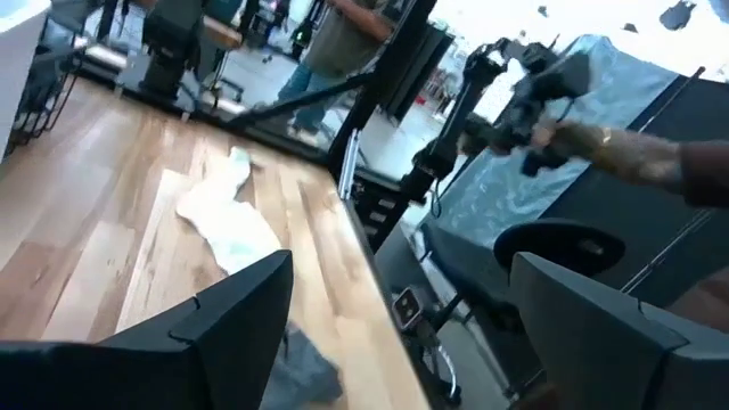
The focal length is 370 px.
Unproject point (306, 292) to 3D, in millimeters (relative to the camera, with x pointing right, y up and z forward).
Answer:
(-76, -107, 470)

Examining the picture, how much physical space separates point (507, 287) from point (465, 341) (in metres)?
1.168

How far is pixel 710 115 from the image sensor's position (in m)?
1.728

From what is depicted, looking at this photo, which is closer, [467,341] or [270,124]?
[270,124]

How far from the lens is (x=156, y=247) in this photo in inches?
15.71

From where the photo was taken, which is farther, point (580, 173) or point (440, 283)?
point (440, 283)

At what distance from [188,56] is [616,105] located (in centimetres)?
230.7

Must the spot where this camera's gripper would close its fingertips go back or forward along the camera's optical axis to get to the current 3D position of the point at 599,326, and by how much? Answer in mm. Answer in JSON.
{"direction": "back", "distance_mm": 40}

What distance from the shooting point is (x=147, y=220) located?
42.5 centimetres

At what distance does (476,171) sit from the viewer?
2.741 m

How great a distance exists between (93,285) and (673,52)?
3686mm

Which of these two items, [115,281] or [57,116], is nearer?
[115,281]

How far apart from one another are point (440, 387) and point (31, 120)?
1.857 ft

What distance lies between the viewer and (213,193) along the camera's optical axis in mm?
538

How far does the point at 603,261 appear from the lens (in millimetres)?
1085

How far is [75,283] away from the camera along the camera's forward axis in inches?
12.54

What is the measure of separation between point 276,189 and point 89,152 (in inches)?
10.60

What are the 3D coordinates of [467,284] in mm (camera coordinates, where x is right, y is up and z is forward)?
(346, -261, 1264)

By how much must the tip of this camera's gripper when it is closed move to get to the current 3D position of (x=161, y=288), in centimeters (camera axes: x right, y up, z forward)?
(-21.2, -6.0, 25.0)

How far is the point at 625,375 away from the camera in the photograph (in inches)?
2.52

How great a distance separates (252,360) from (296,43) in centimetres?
223.7

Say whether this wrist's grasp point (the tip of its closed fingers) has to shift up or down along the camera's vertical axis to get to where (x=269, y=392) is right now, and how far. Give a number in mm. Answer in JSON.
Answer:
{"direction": "down", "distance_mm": 129}

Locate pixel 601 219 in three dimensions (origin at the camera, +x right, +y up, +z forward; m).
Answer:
(1.258, -0.059, 1.957)

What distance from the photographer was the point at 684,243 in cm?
163.4

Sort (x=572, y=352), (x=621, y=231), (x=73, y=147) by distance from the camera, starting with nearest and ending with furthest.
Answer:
1. (x=572, y=352)
2. (x=73, y=147)
3. (x=621, y=231)

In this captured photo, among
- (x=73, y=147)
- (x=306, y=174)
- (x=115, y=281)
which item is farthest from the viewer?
(x=306, y=174)

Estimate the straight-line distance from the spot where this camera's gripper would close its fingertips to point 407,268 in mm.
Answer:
2806
